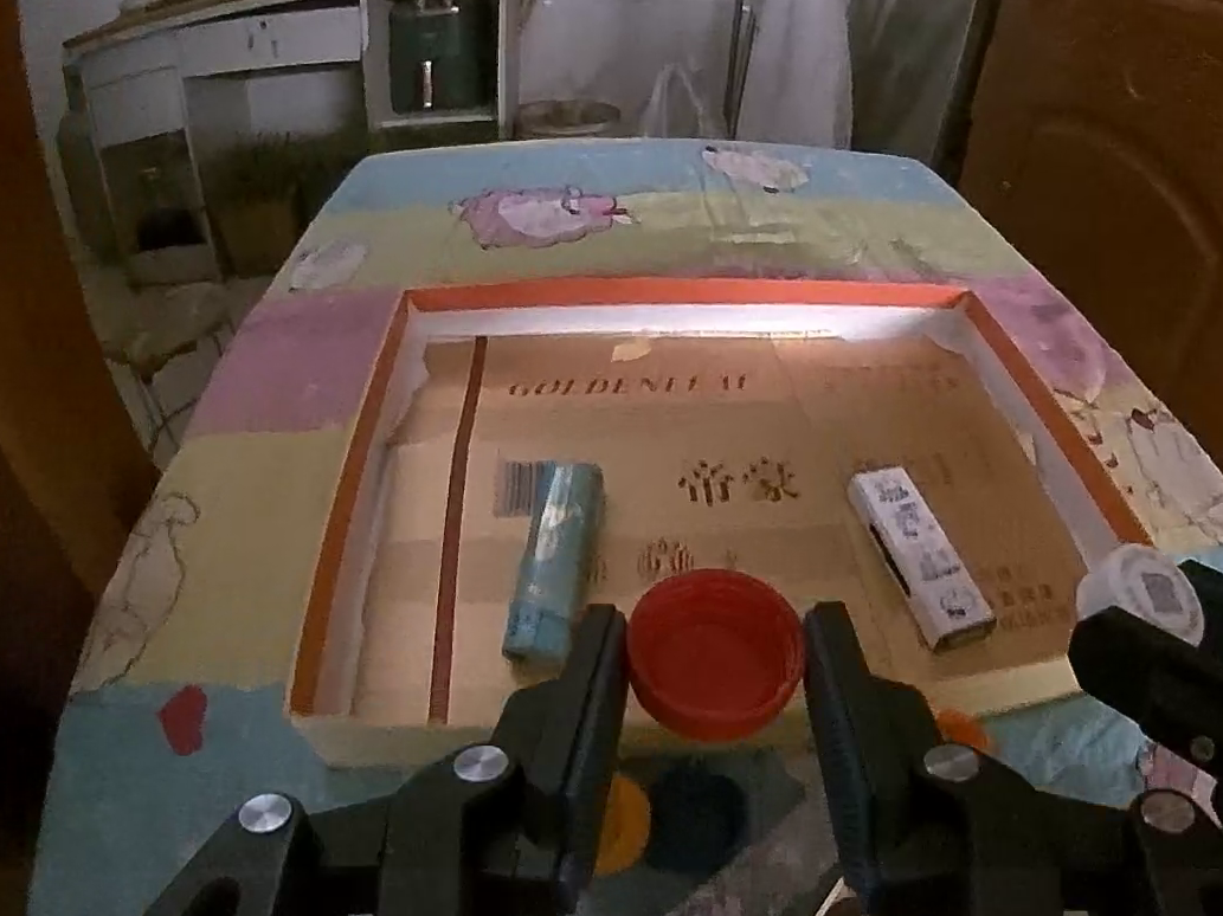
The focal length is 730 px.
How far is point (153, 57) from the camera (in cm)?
114.9
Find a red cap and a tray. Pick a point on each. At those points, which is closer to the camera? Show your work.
Red cap: pixel (716, 652), depth ≈ 11.7 cm
Tray: pixel (338, 546), depth ≈ 21.8 cm
Comparison: 11.7 < 21.8
Answer: red cap
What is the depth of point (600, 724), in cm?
9.1
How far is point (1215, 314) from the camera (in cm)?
60.1
